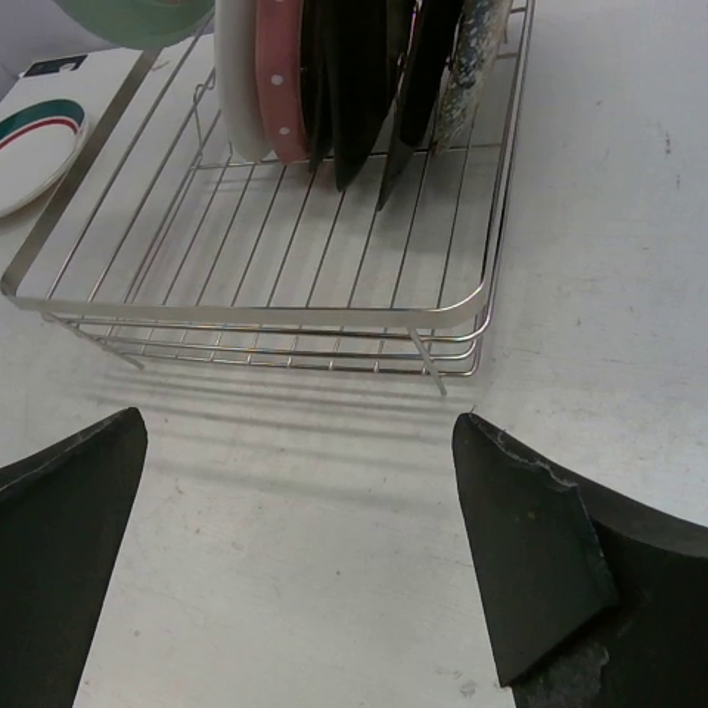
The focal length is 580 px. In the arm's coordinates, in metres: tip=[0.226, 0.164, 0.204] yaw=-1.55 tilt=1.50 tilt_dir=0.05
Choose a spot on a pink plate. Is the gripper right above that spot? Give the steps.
Pink plate: at (280, 70)
Spot straight below the gripper: (430, 594)
Gap right in the image ≈ -0.042 m
Gap up in the image ≈ 0.292 m
Image right, in the arm's axes = (cos(yaw), sin(yaw)) = (cos(-1.55), sin(-1.55)) = (0.021, -1.000)
Image up, in the arm's axes = (-sin(yaw), cos(yaw)) = (1.000, 0.021)
Move = gap right × image right + gap up × image up = -0.042 × (0.021, -1.000) + 0.292 × (1.000, 0.021) = (0.291, 0.048) m
New position = tip + move = (0.226, 0.164) + (0.291, 0.048) = (0.517, 0.212) m
Distance to move = √(0.291² + 0.048²) = 0.295 m
Lined up (within 0.02 m)? 0.295 ≥ 0.02, so no
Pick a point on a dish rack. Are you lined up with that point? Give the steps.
Dish rack: at (195, 254)
Spot straight below the gripper: (430, 594)
Gap right in the image ≈ -0.171 m
Gap up in the image ≈ 0.286 m
Image right, in the arm's axes = (cos(yaw), sin(yaw)) = (cos(-1.55), sin(-1.55)) = (0.021, -1.000)
Image up, in the arm's axes = (-sin(yaw), cos(yaw)) = (1.000, 0.021)
Move = gap right × image right + gap up × image up = -0.171 × (0.021, -1.000) + 0.286 × (1.000, 0.021) = (0.282, 0.177) m
New position = tip + move = (0.226, 0.164) + (0.282, 0.177) = (0.508, 0.341) m
Distance to move = √(0.282² + 0.177²) = 0.333 m
Lined up (within 0.02 m)? 0.333 ≥ 0.02, so no
